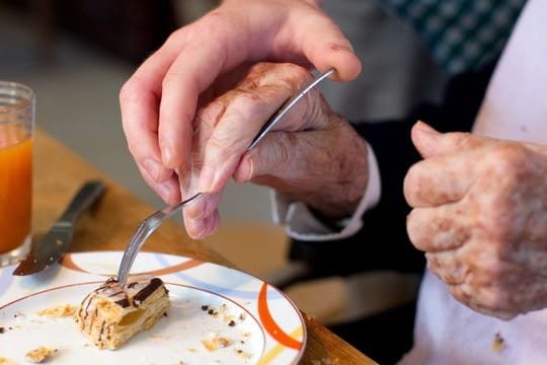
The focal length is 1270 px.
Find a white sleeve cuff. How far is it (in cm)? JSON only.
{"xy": [311, 224], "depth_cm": 99.1}
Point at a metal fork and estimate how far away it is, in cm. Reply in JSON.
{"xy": [172, 210], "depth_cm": 83.8}
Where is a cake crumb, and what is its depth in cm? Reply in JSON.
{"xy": [57, 311], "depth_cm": 81.4}
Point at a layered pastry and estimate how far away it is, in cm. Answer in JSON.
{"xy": [122, 309], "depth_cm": 78.6}
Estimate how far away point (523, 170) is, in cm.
72.3
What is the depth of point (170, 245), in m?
0.93
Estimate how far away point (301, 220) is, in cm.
98.8
